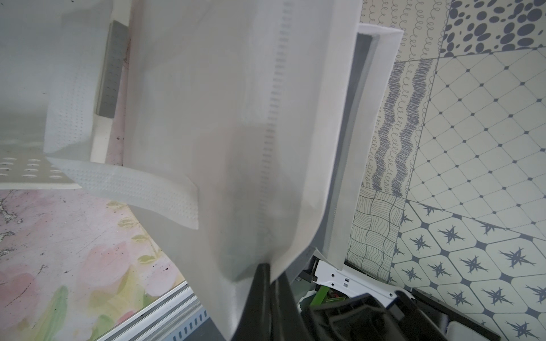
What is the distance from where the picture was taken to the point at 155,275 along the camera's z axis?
1.097 feet

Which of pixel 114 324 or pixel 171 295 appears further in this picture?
pixel 171 295

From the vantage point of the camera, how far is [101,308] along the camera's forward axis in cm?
28.5

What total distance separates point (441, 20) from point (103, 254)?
78.6cm

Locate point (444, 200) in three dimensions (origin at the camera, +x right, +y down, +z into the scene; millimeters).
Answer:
(472, 88, 515)

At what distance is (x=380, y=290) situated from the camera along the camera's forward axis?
0.39 m

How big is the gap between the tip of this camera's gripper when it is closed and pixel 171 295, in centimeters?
37.4

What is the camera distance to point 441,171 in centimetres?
50.4

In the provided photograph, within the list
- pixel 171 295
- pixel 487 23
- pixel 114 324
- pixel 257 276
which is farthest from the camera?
pixel 487 23

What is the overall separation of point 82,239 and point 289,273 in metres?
0.28

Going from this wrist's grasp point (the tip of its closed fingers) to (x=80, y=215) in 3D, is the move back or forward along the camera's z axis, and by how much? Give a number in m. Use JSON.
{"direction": "forward", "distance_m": 0.150}

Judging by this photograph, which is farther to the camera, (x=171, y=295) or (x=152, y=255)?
(x=171, y=295)

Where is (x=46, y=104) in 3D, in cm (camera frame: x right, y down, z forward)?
(-23.6, -6.1, 20.2)

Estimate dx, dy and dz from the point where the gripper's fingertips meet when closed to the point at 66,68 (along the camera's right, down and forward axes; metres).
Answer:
(-0.211, -0.146, 0.104)

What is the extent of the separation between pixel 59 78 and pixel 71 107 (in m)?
0.03

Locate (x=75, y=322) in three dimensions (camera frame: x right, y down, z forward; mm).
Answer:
(-269, 203, 265)

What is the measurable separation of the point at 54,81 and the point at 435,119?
0.71m

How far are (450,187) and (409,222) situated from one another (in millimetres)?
147

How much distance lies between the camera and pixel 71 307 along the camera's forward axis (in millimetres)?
259

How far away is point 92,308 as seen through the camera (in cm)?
27.7

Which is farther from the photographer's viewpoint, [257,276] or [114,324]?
[114,324]

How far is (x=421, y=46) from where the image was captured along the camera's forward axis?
47.5cm

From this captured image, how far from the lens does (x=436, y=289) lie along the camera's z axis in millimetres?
581

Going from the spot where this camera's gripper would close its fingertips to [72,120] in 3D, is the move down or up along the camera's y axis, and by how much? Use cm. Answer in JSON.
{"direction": "up", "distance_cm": 9.5}

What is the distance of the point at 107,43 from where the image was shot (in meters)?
0.21

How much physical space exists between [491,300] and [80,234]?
0.90 metres

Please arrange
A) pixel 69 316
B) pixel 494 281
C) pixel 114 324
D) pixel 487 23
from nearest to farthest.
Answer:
1. pixel 69 316
2. pixel 114 324
3. pixel 487 23
4. pixel 494 281
